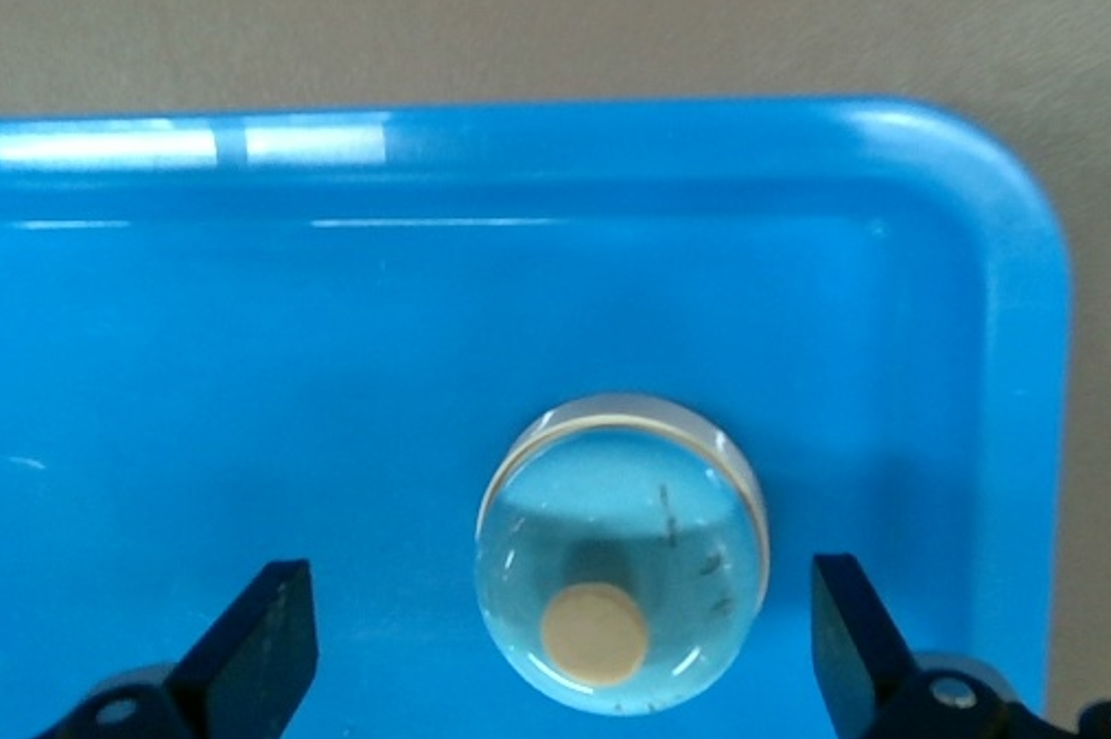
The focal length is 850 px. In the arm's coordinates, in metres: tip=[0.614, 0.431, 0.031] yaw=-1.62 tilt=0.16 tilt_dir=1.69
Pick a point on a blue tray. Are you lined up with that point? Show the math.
Blue tray: at (567, 173)
Where the gripper would land: (561, 571)
Error right in the image ≈ 0.003 m
Error up in the image ≈ 0.077 m
Image right, in the arm's axes = (cos(yaw), sin(yaw)) = (cos(-1.62), sin(-1.62)) = (-0.049, -0.999)
Image up, in the arm's axes = (-sin(yaw), cos(yaw)) = (0.999, -0.049)
Move = error right × image right + error up × image up = 0.003 × (-0.049, -0.999) + 0.077 × (0.999, -0.049) = (0.077, -0.007) m
New position = tip + move = (0.614, 0.431) + (0.077, -0.007) = (0.691, 0.424) m
Length of the move = √(0.077² + (-0.007)²) = 0.077 m
Lined up (within 0.02 m)? 0.077 ≥ 0.02, so no
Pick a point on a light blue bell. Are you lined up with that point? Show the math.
Light blue bell: at (617, 549)
Where the gripper would land: (561, 571)
Error right in the image ≈ 0.013 m
Error up in the image ≈ 0.008 m
Image right, in the arm's axes = (cos(yaw), sin(yaw)) = (cos(-1.62), sin(-1.62)) = (-0.049, -0.999)
Image up, in the arm's axes = (-sin(yaw), cos(yaw)) = (0.999, -0.049)
Move = error right × image right + error up × image up = 0.013 × (-0.049, -0.999) + 0.008 × (0.999, -0.049) = (0.007, -0.013) m
New position = tip + move = (0.614, 0.431) + (0.007, -0.013) = (0.621, 0.418) m
Length of the move = √(0.007² + (-0.013)²) = 0.015 m
Lined up (within 0.02 m)? 0.015 < 0.02, so yes
